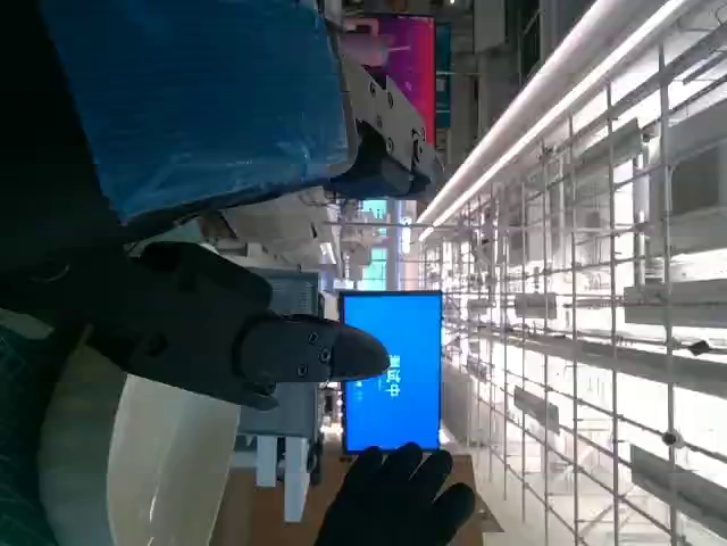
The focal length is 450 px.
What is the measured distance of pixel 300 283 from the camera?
3.845 ft

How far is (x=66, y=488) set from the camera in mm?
216

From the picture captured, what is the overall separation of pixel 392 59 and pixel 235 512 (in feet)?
11.419

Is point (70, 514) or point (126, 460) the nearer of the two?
point (70, 514)

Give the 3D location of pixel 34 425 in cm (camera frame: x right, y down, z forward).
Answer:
(-17.5, 8.0, 23.6)

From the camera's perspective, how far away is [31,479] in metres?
0.233

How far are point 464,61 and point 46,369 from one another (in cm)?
552.6

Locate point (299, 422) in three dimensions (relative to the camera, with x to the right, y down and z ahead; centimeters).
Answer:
(-17.0, 39.9, 121.1)

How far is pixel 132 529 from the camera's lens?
1.060 feet

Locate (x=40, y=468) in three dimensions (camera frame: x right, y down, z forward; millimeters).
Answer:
(-163, 98, 224)

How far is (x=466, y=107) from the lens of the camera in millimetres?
5129

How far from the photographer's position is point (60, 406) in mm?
225

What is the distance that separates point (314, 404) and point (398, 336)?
1.505 feet

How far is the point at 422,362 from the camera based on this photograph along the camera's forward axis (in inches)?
62.38

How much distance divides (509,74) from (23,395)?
553.5 cm

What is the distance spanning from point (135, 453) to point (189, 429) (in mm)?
79

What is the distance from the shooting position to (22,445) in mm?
227

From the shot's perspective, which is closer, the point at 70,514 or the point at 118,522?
the point at 70,514

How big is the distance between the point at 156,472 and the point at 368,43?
163.3cm

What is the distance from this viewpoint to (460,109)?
16.787 feet
